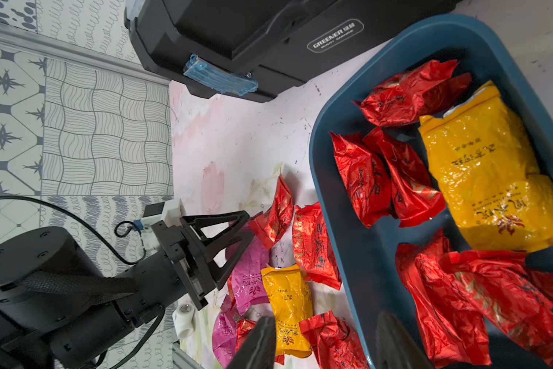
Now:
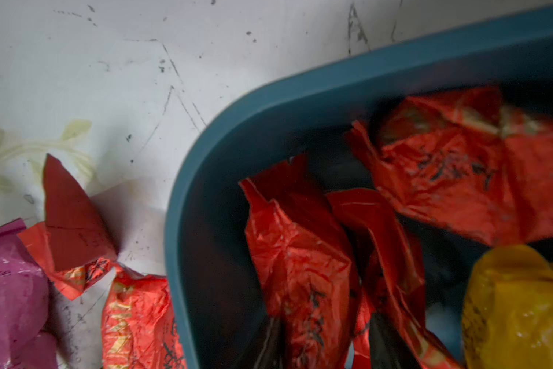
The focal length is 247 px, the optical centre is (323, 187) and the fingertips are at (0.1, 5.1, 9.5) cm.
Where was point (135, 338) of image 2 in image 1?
[304, 241]
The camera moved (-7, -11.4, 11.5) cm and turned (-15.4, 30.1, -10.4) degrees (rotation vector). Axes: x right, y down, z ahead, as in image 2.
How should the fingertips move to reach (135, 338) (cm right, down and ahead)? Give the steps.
Match in image 1: (304, 241)
Lens distortion: small
Corrected for the turn = (304, 241) rotated by (15.4, -30.1, 10.4) degrees = (150, 158)
Shift in y = 158 - 338 = -180 px
Pixels from centre = 158 - 187 = -29 px
Depth = (focal length * move down - pixels from centre * move ahead) / shift = (247 * (-11.4) - (-29) * 11.5) / (-180) = (-2815.8 - (-333.5)) / (-180) = -2482.3 / (-180) = 13.8 cm
Right of the camera: about -10.5 cm
Down from the camera: about 7.9 cm
From the fingertips = (right, down, depth) - fingertips = (-10.5, 7.9, 13.8) - (0.1, 5.1, 9.5) = (-10.6, 2.8, 4.3) cm
Between the fingers? no
